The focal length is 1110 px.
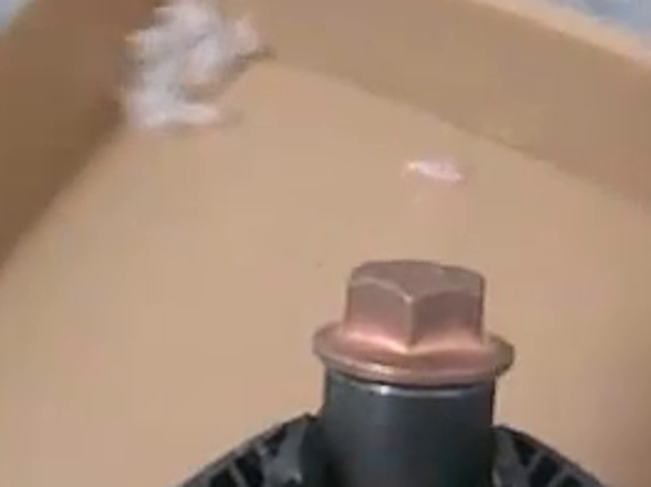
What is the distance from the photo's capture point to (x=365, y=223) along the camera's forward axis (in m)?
0.225

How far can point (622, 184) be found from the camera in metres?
0.214

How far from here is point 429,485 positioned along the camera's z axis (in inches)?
4.48

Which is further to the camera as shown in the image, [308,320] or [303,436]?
[308,320]

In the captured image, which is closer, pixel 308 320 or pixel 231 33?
pixel 308 320

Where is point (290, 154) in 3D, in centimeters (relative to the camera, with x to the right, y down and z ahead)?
(-0.7, -1.9, 23.7)

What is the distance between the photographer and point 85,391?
8.63 inches

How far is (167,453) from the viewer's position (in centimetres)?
21.0

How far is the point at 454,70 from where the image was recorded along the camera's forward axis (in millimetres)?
218

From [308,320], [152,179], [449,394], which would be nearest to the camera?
[449,394]

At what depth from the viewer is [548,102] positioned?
0.684ft

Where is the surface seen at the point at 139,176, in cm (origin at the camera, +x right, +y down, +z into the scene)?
(-3.9, -1.4, 24.1)

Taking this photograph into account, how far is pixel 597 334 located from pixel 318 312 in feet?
0.177

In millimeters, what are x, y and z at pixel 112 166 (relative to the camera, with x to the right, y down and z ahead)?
(-45, -16, 244)

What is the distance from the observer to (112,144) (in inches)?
9.73

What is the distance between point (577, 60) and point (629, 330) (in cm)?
5.1

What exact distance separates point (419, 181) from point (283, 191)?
0.093ft

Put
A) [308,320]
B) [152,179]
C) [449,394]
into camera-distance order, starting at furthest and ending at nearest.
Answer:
[152,179] > [308,320] > [449,394]

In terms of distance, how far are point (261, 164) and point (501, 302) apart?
6.1 cm

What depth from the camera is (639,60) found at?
0.609 feet

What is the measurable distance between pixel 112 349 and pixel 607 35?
0.364 feet

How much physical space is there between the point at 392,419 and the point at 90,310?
12.7 centimetres
